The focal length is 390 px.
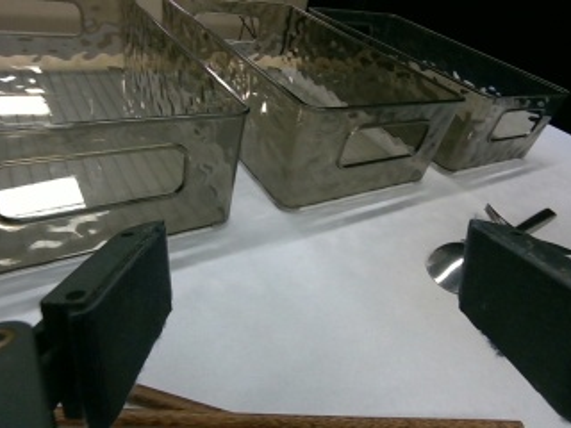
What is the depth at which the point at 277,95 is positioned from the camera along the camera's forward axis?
0.782 feet

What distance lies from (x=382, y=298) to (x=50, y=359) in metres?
0.18

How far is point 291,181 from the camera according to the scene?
251mm

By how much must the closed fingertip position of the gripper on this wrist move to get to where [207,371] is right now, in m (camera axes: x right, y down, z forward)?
(-0.043, 0.060, 0.051)

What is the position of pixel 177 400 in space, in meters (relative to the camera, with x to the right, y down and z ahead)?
(-0.042, 0.073, 0.151)

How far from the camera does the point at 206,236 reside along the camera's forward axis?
0.755 feet

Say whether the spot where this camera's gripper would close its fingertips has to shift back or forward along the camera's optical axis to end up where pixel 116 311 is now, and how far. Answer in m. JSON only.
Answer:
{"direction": "back", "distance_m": 0.044}

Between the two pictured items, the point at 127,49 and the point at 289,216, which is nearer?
the point at 289,216

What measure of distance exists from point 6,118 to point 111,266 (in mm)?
284

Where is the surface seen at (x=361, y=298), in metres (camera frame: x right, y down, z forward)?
(0.042, 0.047, 0.216)

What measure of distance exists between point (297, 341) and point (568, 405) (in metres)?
0.13

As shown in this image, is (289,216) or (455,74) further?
(455,74)

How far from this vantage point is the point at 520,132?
15.11 inches

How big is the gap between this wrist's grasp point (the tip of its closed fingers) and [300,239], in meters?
0.13

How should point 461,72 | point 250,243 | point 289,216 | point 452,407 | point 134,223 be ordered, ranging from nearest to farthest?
point 452,407 → point 134,223 → point 250,243 → point 289,216 → point 461,72

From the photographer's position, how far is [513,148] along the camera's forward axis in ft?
1.30

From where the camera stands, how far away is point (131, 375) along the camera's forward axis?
0.08 metres

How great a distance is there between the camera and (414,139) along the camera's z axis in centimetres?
30.4

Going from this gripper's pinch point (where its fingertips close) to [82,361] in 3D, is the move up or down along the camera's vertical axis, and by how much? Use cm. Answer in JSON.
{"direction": "down", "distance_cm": 1.6}

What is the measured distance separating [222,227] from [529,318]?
0.610 ft

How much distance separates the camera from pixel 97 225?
7.46 inches

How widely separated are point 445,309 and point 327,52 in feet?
1.01

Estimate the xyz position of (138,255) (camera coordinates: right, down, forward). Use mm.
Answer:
(-30, 9, 79)

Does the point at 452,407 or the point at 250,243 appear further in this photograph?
the point at 250,243

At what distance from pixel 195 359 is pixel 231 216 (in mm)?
103

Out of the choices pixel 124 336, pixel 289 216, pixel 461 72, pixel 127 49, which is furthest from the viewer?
pixel 461 72

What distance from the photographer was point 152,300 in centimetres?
8.7
